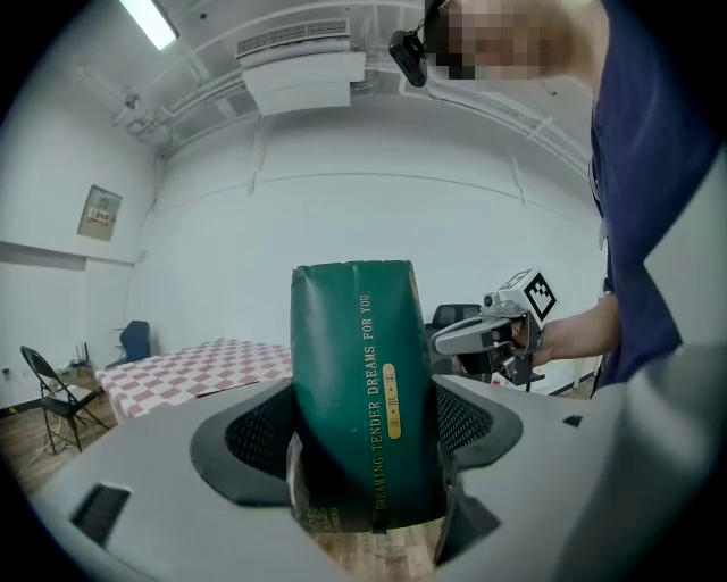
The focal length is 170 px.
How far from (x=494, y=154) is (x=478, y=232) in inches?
41.40

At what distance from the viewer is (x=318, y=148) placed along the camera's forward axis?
1.246 meters

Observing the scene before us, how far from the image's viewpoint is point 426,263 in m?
1.221

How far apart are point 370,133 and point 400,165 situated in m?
0.463

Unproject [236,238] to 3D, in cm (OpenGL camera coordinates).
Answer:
(-108.2, 45.9, -122.6)

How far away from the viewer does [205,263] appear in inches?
48.09

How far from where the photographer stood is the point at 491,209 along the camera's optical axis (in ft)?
4.035

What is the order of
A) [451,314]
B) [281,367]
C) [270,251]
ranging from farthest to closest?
[270,251] > [451,314] > [281,367]

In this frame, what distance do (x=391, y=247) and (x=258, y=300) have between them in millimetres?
1098

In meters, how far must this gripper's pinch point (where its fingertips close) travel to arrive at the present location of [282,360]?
0.994

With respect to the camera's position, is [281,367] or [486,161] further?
[486,161]

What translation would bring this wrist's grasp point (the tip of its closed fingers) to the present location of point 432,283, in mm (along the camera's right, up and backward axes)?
(497, 116, -1109)

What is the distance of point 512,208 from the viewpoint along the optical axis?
4.036 feet

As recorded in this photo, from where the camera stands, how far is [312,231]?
1.225 metres

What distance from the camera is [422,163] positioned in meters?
1.240

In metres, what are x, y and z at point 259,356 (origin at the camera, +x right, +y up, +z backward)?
(-0.652, -0.402, -0.936)

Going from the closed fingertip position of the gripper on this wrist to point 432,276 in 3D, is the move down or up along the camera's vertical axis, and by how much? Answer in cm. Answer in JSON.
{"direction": "up", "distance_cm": 16.7}

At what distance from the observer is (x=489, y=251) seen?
1.222m

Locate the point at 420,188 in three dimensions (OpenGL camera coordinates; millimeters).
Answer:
(462, 849, -1235)

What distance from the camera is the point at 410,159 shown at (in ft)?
4.071

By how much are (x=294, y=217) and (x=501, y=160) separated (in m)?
2.143

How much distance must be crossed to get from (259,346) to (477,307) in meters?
1.552

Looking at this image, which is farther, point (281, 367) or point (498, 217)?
point (498, 217)

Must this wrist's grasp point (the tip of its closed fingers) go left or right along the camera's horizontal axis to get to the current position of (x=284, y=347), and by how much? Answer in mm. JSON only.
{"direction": "left", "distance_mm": 590}

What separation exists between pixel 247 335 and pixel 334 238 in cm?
104.9

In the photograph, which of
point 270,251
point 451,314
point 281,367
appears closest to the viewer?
point 281,367
